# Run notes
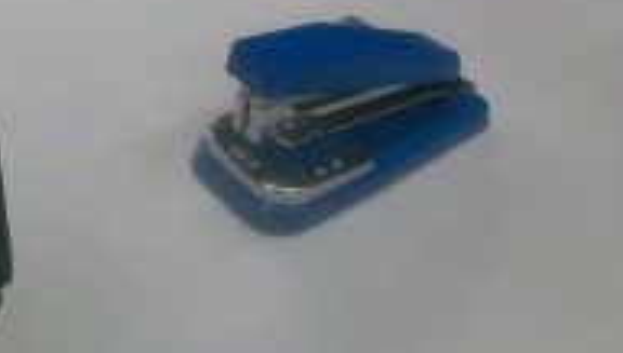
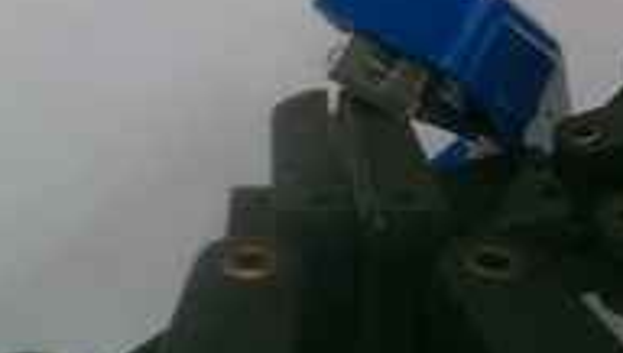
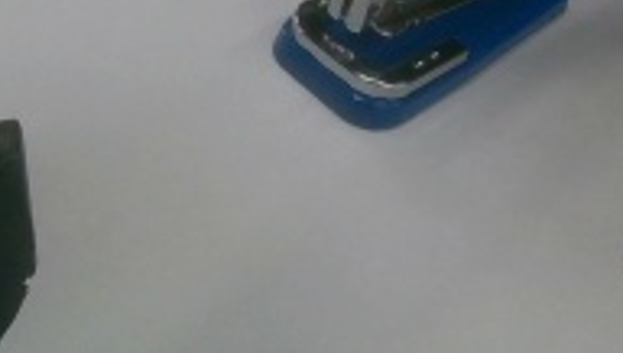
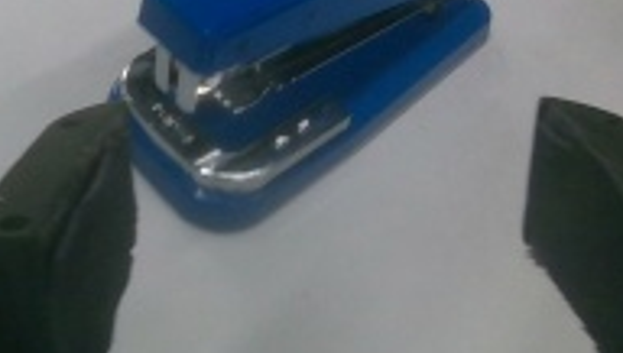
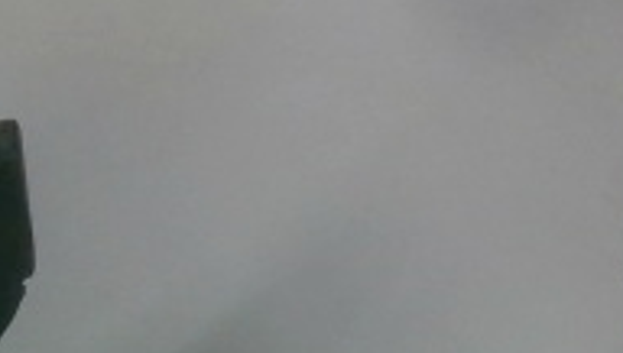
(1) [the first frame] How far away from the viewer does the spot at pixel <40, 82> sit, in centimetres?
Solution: 30.5
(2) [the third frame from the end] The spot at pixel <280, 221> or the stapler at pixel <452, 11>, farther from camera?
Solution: stapler at pixel <452, 11>
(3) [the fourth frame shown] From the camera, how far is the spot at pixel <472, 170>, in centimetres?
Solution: 21.4
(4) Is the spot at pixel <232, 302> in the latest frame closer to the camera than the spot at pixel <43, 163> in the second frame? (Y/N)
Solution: Y
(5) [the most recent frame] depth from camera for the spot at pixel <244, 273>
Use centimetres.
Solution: 16.5
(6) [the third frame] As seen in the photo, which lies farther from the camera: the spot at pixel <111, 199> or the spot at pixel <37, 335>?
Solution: spot at pixel <111, 199>
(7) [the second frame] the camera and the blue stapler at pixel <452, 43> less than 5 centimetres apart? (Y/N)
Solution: N
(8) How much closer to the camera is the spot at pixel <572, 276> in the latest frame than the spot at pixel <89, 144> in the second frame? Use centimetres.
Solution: 2.8
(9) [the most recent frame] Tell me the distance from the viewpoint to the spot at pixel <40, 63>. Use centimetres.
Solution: 19.2
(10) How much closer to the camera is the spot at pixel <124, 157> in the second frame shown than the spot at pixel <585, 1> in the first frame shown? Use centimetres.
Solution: 25.8
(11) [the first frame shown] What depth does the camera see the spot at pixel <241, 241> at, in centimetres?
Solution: 24.7
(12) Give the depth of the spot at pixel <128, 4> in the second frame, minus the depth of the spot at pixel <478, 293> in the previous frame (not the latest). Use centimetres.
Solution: 6.8
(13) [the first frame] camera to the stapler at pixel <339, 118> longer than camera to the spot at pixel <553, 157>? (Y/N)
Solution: N
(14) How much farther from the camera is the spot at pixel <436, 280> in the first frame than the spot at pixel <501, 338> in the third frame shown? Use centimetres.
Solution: 4.9
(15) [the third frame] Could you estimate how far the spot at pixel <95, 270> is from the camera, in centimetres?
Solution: 18.8
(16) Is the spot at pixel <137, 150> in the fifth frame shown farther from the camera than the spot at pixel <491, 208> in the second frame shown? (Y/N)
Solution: Y
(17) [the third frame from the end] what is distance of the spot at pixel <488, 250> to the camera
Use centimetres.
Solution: 21.7
